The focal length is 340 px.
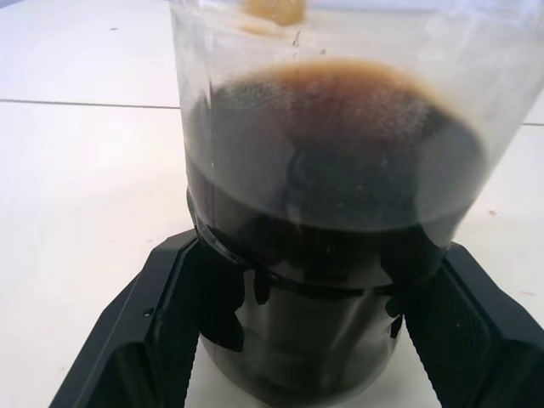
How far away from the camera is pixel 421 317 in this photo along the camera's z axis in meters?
0.078

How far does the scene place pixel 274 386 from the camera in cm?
8.1

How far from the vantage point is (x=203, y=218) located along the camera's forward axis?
0.071 m

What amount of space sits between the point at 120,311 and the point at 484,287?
0.233 feet

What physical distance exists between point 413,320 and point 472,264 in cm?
1.9

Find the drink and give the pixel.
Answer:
[331,239]

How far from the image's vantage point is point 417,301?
78 mm

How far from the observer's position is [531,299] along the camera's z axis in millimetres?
122

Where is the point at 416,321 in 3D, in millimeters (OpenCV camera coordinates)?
(34, 28, 79)

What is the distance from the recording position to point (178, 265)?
0.229 ft

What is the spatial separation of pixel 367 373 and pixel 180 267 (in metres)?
0.055

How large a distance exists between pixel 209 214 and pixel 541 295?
0.424ft

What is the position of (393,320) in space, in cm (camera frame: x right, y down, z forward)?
(2.9, 2.7, 7.9)

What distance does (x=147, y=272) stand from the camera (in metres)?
0.068

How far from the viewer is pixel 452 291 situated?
6.8 centimetres
